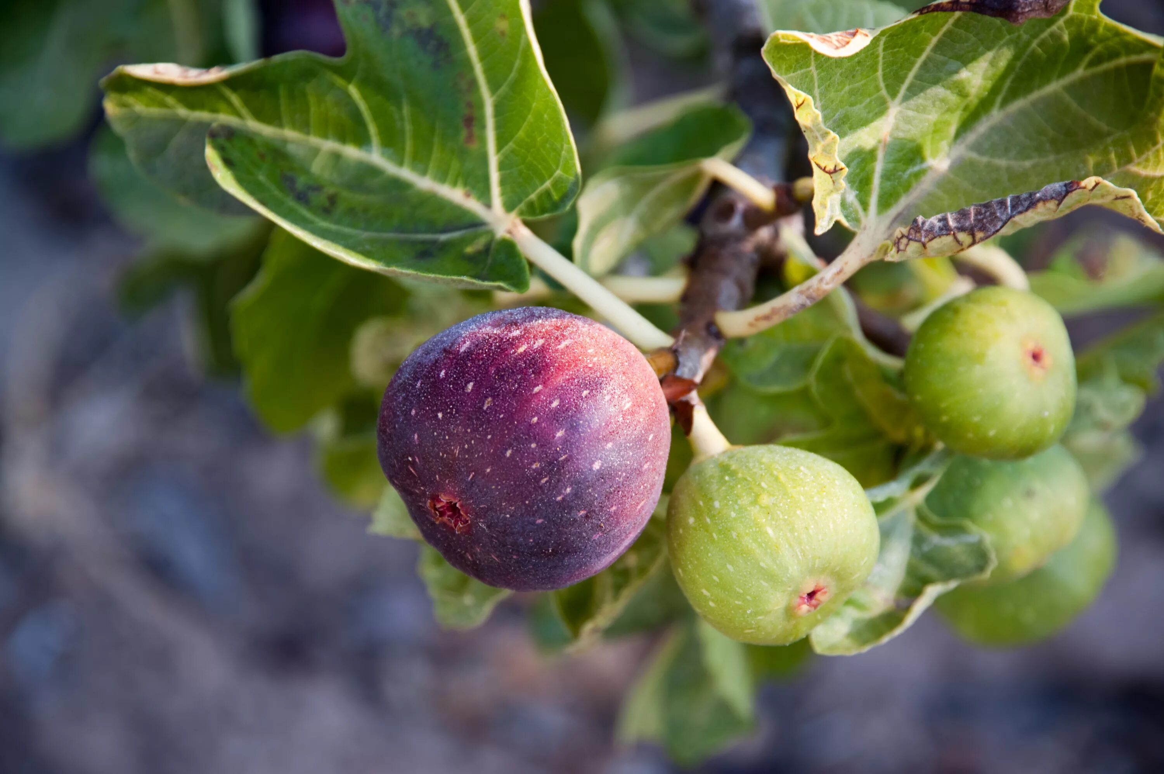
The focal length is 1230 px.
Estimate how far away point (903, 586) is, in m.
0.232
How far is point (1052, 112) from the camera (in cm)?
21.9
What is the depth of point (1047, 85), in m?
0.218
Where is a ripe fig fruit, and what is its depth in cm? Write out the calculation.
Location: (525, 445)
Edge pixels: (385, 396), (658, 491)
Size in the image = √((658 - 385)² + (491 - 396)²) = 289 px
True size ≈ 4.6 cm
Depth = focal length · true size / size in the image = 1230 · 4.6 / 289 = 19.6 cm
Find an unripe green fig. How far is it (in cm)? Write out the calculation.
Location: (769, 541)
Edge pixels: (669, 544), (879, 537)
Size in the image = √((879 - 669)² + (544 - 537)²) = 210 px
True size ≈ 3.5 cm
Depth = focal length · true size / size in the image = 1230 · 3.5 / 210 = 20.5 cm
